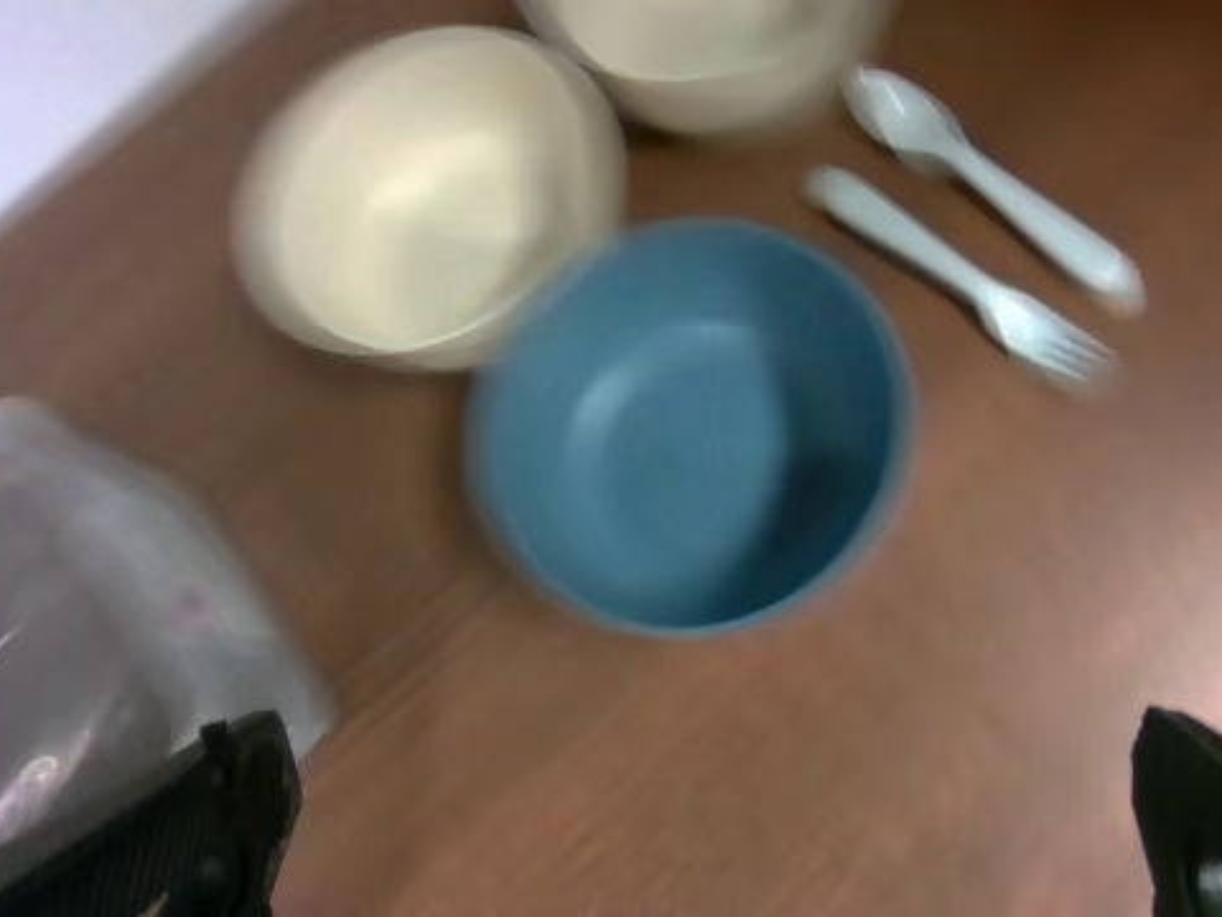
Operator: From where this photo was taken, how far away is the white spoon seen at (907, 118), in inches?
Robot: 15.4 in
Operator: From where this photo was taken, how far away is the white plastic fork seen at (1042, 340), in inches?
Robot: 14.1 in
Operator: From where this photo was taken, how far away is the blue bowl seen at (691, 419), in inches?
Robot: 14.7 in
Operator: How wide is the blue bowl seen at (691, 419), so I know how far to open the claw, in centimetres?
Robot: 16.5 cm
